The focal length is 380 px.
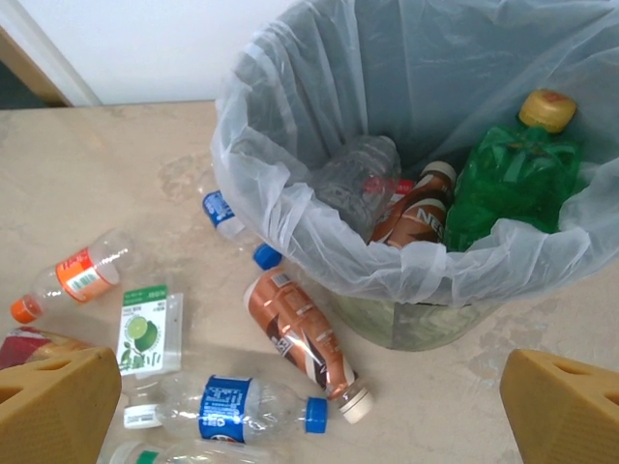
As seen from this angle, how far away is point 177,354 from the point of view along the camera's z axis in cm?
40.9

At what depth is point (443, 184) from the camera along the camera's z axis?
1.122ft

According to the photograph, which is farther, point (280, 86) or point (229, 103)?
point (280, 86)

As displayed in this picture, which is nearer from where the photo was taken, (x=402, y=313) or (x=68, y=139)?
(x=402, y=313)

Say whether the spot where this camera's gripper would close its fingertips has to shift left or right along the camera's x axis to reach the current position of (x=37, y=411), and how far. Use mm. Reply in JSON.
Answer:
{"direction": "left", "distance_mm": 50}

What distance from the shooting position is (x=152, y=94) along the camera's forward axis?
0.666 m

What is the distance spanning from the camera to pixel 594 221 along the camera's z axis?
15.6 centimetres

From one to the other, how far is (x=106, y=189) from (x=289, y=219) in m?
0.488

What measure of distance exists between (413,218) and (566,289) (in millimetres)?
225

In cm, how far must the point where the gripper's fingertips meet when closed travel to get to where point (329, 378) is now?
28.3

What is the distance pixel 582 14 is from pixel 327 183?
180mm

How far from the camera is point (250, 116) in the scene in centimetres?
23.0

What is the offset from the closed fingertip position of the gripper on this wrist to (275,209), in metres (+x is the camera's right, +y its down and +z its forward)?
(-0.016, -0.044, 0.089)

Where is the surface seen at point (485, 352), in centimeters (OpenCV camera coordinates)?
(17.8, 12.3, 37.9)

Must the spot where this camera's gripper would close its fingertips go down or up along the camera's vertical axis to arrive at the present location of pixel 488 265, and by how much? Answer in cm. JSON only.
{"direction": "up", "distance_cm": 2.0}

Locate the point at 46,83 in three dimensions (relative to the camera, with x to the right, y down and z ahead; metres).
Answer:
(-0.463, -0.260, 0.671)

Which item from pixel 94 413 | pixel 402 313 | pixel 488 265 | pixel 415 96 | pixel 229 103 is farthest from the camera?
pixel 415 96

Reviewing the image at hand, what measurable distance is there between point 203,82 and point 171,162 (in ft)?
0.510

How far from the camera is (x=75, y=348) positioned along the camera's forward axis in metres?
0.396

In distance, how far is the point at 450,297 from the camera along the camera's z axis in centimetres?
15.9

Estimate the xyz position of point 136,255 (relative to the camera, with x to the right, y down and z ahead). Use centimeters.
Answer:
(-22.5, 3.4, 50.1)

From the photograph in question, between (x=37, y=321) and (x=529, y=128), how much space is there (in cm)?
57.0

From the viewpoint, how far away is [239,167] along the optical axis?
0.645 ft

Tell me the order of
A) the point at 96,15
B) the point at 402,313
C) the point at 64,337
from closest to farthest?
the point at 402,313 → the point at 64,337 → the point at 96,15

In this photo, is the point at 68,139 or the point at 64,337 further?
the point at 68,139

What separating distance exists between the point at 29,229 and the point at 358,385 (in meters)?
0.517

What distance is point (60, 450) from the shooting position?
7.5 centimetres
